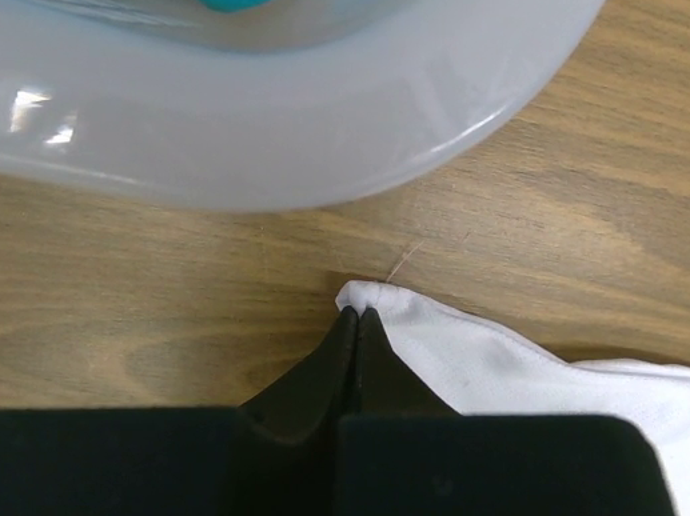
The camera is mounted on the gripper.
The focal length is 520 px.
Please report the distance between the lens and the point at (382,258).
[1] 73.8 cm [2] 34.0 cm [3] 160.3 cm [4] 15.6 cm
[4] 15.6 cm
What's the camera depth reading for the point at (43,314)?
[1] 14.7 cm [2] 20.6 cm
[1] 14.7 cm
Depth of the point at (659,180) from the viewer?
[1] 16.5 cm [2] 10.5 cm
[1] 16.5 cm
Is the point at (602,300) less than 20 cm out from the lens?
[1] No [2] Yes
[2] Yes
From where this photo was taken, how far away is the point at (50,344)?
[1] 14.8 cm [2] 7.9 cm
[1] 14.8 cm
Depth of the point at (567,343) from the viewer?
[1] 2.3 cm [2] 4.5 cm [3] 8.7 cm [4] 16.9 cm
[4] 16.9 cm
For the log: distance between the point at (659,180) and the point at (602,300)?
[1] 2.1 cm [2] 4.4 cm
[2] 4.4 cm
